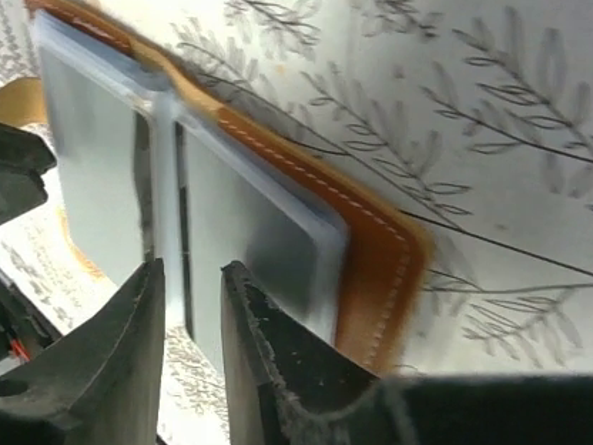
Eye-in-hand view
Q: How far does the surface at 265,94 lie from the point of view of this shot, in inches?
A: 5.5 in
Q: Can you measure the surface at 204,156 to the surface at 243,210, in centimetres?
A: 1.8 cm
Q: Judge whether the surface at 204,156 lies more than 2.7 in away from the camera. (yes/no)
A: yes
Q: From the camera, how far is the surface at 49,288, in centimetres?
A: 36.6 cm
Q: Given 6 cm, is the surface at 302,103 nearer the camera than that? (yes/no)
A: no
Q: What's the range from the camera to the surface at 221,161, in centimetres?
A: 15.2 cm
